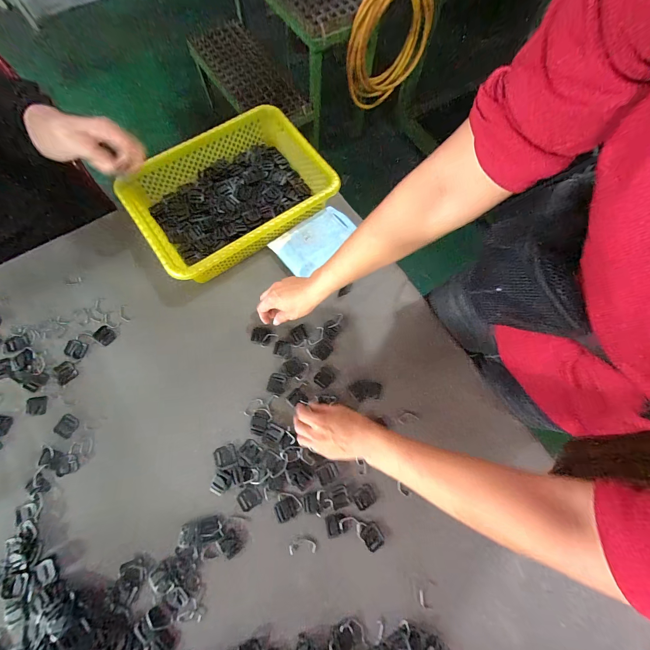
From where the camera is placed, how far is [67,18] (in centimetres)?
169.1

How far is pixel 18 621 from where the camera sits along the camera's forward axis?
1.365 feet

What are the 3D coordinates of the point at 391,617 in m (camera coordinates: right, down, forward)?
(0.100, 0.435, 0.430)

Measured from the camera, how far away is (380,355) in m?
0.553

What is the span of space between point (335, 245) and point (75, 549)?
2.133 feet

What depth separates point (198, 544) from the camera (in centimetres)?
44.8

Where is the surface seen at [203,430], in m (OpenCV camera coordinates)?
(-0.210, 0.183, 0.501)

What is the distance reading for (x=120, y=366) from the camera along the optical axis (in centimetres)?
52.6

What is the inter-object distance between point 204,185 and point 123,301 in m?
0.282

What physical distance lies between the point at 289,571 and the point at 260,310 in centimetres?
40.8

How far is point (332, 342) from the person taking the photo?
1.801 ft

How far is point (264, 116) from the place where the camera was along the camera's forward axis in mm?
603

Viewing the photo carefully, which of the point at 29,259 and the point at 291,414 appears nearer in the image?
the point at 291,414

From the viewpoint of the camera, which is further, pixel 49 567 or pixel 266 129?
pixel 266 129

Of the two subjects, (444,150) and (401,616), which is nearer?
(444,150)

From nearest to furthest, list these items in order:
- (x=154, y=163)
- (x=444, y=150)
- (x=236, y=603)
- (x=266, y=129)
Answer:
1. (x=444, y=150)
2. (x=236, y=603)
3. (x=154, y=163)
4. (x=266, y=129)

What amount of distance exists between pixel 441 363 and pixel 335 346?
8.01 inches

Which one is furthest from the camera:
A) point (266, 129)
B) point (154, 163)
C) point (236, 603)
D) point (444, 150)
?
point (266, 129)

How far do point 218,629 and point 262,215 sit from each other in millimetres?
688

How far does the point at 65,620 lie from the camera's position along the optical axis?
16.08 inches

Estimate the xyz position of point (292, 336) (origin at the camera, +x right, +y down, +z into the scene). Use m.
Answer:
(-0.061, 0.021, 0.546)

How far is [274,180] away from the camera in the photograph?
621mm

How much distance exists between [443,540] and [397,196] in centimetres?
51.5
